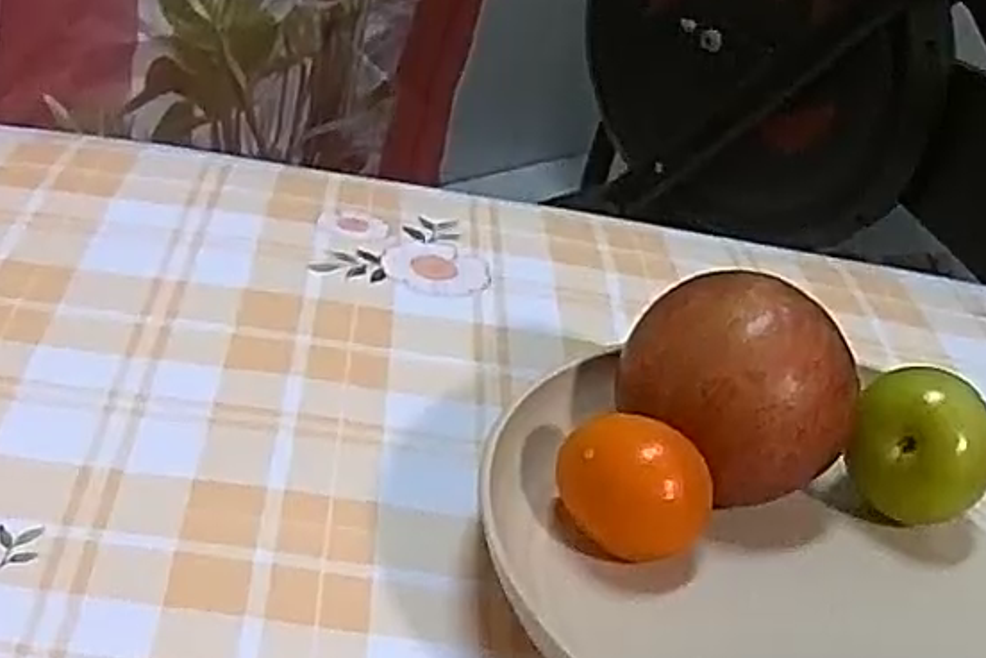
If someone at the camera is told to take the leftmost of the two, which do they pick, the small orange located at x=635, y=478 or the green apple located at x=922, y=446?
the small orange
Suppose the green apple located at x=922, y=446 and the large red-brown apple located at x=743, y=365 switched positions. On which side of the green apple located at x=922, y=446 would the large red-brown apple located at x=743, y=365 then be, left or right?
right
